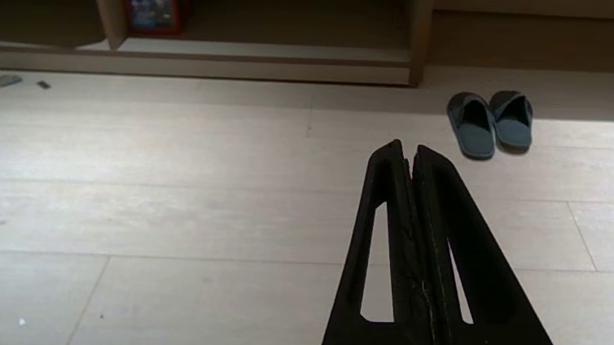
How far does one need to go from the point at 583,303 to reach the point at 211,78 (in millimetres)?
1074

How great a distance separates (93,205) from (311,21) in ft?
2.747

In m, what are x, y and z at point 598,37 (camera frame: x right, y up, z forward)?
(0.972, 0.453, 1.655)

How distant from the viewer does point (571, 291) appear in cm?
88.5

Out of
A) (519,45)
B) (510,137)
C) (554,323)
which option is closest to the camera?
(554,323)

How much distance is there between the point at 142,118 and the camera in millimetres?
1328

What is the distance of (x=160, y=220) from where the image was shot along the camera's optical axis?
1049 millimetres

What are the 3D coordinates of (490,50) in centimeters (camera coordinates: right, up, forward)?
(57.2, 38.1, 158.6)

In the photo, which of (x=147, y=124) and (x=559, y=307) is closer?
(x=559, y=307)

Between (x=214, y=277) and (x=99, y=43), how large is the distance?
841mm

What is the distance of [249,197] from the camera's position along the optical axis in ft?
3.607

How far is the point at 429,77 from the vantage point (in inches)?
57.75

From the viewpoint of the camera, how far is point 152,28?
1.512m

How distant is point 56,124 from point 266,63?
527 millimetres

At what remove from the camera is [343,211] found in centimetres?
105.9

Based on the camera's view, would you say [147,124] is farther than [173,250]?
Yes

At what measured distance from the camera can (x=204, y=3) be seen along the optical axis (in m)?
1.672

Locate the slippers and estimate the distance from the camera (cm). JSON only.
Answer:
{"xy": [488, 121], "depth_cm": 125.2}
